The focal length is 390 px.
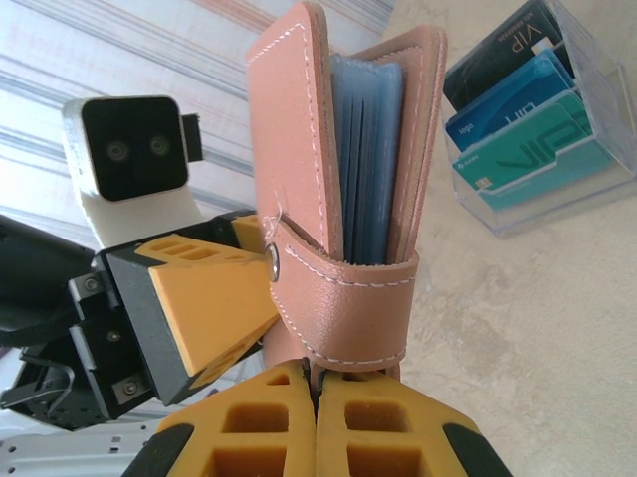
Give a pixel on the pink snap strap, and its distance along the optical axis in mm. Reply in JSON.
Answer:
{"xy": [343, 299], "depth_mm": 72}

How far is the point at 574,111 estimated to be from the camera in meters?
0.230

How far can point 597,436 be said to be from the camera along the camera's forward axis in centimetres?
21.5

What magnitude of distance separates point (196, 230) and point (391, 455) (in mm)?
141

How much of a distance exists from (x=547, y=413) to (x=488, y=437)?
50 mm

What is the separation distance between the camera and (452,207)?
369 millimetres

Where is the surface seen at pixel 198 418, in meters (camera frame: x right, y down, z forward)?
(-0.019, 0.030, 0.064)

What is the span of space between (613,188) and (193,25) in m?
0.586

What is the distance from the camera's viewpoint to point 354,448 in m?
0.057

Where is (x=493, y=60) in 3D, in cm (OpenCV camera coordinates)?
(12.6, -12.5, 27.6)

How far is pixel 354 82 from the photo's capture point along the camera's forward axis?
7.3 cm

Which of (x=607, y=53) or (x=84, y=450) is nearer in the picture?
(x=607, y=53)

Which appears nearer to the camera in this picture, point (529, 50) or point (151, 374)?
point (151, 374)

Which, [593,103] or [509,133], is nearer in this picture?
[593,103]

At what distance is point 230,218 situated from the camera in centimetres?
18.1

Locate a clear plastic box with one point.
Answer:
(607, 110)

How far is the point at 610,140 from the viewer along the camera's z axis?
0.712ft

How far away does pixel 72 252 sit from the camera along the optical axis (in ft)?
0.708

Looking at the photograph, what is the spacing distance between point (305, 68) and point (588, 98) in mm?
226
